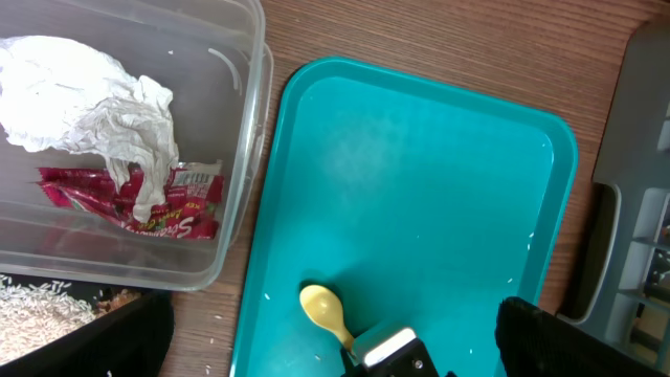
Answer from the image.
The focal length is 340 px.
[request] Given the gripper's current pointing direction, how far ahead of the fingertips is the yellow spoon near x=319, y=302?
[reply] 17.1 centimeters
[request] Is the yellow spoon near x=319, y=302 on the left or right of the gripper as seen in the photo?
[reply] left
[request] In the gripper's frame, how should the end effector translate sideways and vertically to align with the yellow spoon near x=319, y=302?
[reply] 1.5 centimeters to the left / 16.4 centimeters down
